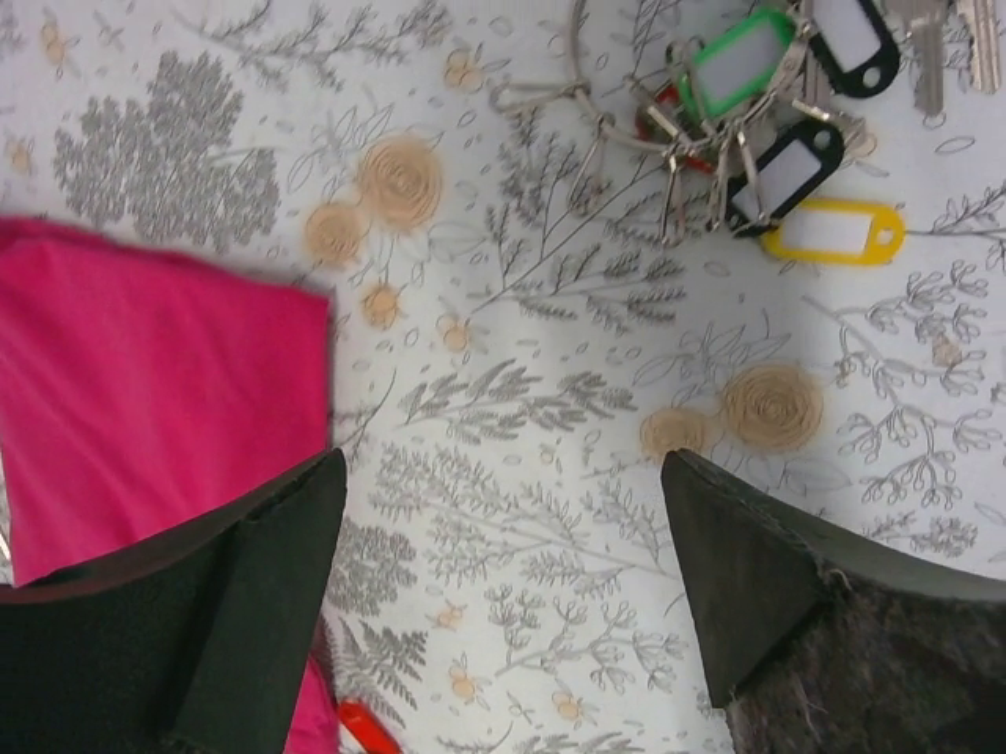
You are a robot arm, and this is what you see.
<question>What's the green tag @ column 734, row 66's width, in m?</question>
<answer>0.024 m</answer>
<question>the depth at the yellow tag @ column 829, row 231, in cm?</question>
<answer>22.6 cm</answer>
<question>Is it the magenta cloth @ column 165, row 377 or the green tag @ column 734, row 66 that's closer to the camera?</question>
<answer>the green tag</answer>
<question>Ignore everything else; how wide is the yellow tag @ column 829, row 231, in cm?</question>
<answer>2.3 cm</answer>
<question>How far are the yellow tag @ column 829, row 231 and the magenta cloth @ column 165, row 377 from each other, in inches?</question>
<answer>12.0 in</answer>
